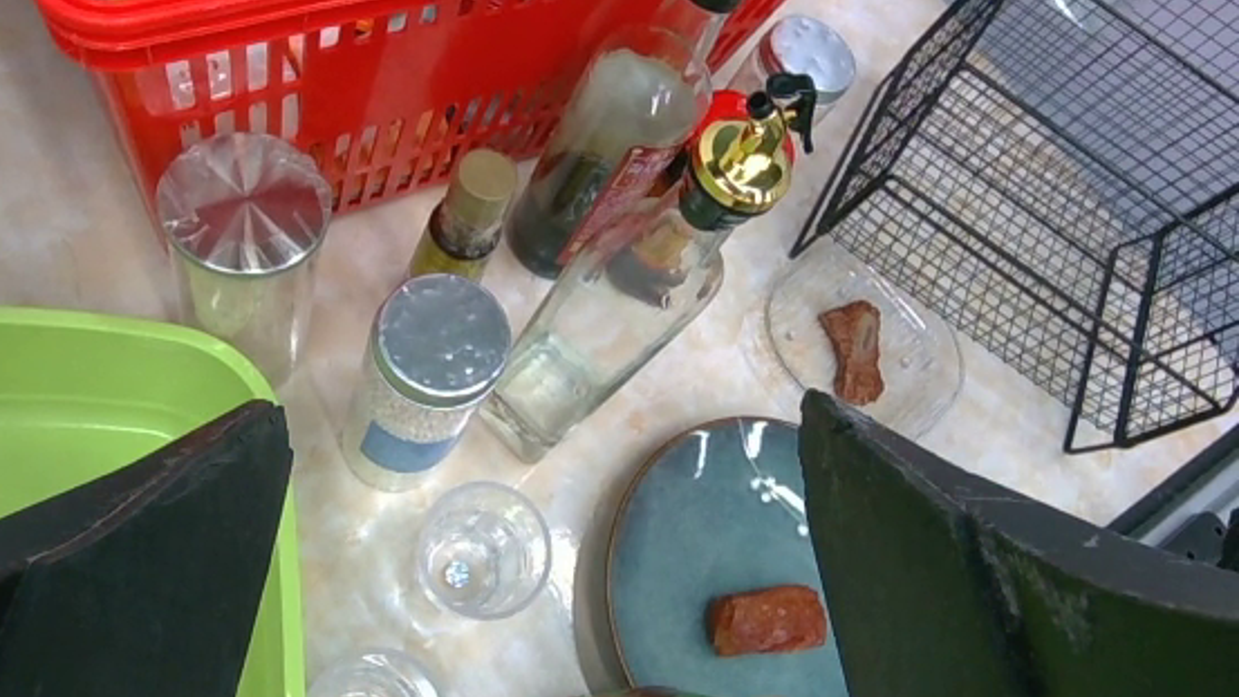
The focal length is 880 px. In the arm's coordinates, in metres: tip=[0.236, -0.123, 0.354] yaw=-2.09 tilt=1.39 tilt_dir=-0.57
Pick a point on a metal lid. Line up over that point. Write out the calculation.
Metal lid: at (245, 202)
Going straight down, the gripper lands at: (357, 663)
Offset right in the picture ~ -0.076 m
Offset up in the picture ~ 0.155 m
Picture right, in the arm's axes = (cos(yaw), sin(yaw)) = (cos(-2.09), sin(-2.09)) = (-0.496, -0.868)
Picture up, in the arm's axes = (-sin(yaw), cos(yaw)) = (0.868, -0.496)
Move = offset right * picture right + offset up * picture up = -0.076 * (-0.496, -0.868) + 0.155 * (0.868, -0.496) = (0.172, -0.011) m
New position = tip + move = (0.236, -0.123) + (0.172, -0.011) = (0.408, -0.134) m
Distance to move = sqrt(0.172**2 + (-0.011)**2) = 0.172 m
Lined up to begin with (within 0.02 m)? 0.172 >= 0.02, so no
